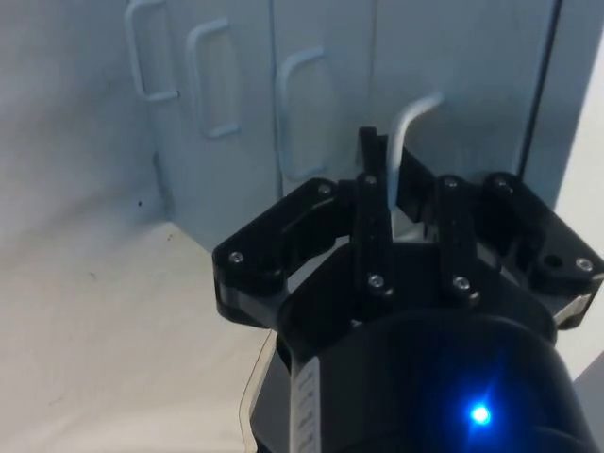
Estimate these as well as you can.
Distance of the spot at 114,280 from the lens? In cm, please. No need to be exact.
53 cm.

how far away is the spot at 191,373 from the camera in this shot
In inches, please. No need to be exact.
Estimated at 26 in.

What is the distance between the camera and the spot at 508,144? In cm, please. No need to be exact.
Maybe 21 cm.

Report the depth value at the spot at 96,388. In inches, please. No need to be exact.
The camera is 23 in from the spot at 96,388.

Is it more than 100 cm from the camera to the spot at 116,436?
No.

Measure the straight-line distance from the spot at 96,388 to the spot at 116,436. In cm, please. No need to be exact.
Looks like 8 cm.

